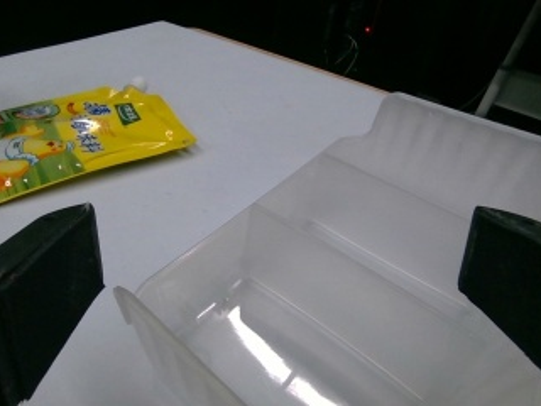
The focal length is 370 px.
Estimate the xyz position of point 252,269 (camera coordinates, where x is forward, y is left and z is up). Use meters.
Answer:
(0.235, 0.012, -0.043)

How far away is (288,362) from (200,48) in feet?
1.674

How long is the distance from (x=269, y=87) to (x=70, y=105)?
0.780 feet

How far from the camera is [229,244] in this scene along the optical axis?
0.210 meters

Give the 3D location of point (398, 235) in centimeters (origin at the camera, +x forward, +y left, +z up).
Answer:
(24.4, -8.3, -2.1)

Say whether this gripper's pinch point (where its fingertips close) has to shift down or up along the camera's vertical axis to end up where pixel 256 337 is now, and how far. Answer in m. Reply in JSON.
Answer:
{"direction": "down", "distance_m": 0.071}

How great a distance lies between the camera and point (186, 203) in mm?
292

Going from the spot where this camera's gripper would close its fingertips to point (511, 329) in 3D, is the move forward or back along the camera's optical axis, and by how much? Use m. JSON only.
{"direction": "back", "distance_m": 0.030}

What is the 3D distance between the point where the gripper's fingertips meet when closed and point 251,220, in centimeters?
10.2

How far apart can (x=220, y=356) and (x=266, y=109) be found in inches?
11.76

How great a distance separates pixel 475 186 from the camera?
0.823 ft

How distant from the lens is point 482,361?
0.515 feet

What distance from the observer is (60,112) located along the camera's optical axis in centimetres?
34.8

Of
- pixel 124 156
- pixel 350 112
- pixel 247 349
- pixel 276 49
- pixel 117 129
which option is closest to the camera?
pixel 247 349

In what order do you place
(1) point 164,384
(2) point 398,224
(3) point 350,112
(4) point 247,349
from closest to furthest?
1. (1) point 164,384
2. (4) point 247,349
3. (2) point 398,224
4. (3) point 350,112

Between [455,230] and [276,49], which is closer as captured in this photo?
[455,230]

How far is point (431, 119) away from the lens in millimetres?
252

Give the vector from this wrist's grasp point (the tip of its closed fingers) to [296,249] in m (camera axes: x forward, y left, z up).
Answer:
(0.086, -0.012, -0.018)

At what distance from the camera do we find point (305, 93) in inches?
18.40

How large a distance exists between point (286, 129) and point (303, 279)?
22.2 centimetres

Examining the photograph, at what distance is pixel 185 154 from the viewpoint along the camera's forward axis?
344mm

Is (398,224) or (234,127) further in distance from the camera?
(234,127)

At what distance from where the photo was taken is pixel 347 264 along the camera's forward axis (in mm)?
180

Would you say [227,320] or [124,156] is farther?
[124,156]

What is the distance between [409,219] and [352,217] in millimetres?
40

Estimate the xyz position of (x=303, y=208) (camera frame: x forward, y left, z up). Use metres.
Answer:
(0.271, -0.024, -0.004)

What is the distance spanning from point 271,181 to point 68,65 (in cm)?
36.3
